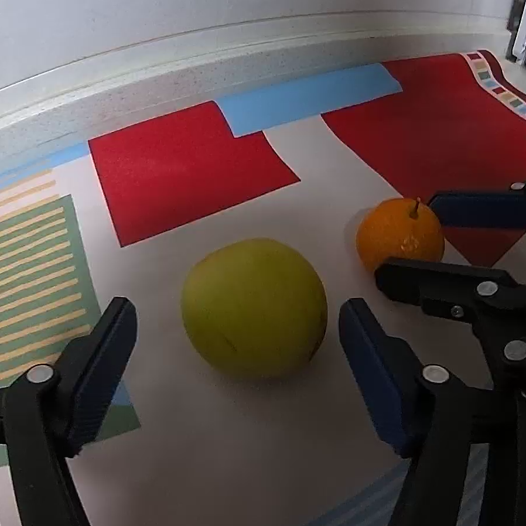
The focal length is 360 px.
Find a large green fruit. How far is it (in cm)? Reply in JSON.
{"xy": [253, 304], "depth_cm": 10.4}
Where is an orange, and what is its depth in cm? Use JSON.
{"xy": [400, 228], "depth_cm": 13.7}
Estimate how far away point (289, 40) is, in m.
0.248
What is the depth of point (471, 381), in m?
0.117
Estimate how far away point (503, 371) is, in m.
0.064
